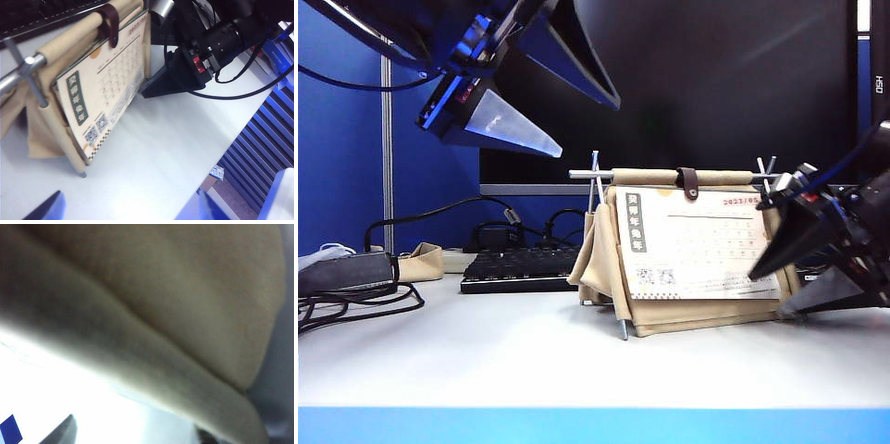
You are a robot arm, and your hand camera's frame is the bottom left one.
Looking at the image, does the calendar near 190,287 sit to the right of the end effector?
Yes
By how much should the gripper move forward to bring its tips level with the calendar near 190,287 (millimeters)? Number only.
27
